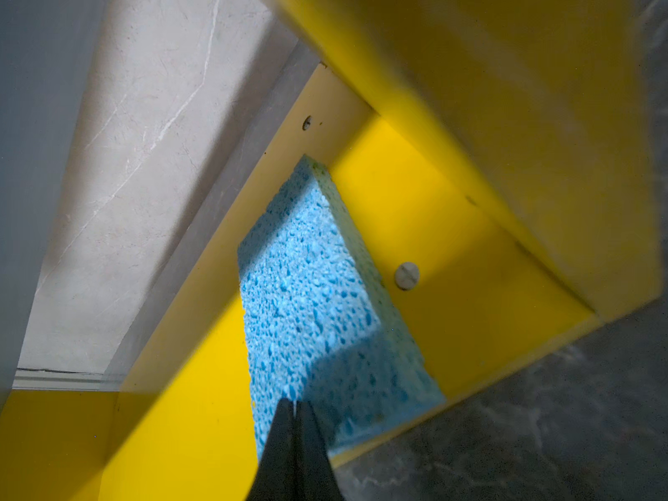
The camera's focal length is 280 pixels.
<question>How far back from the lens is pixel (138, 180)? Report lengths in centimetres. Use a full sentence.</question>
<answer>Pixel (138, 180) sits 33.4 centimetres from the camera.</answer>
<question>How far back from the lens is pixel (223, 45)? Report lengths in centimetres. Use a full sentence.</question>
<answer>Pixel (223, 45) sits 27.0 centimetres from the camera.</answer>
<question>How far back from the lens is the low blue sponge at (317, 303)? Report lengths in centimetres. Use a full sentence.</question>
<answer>The low blue sponge at (317, 303) sits 11.0 centimetres from the camera.</answer>
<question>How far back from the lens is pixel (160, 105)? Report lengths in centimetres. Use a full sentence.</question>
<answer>Pixel (160, 105) sits 28.6 centimetres from the camera.</answer>
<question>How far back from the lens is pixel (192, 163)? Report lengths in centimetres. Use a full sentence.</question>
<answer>Pixel (192, 163) sits 34.1 centimetres from the camera.</answer>
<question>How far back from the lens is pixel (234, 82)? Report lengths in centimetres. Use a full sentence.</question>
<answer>Pixel (234, 82) sits 29.5 centimetres from the camera.</answer>
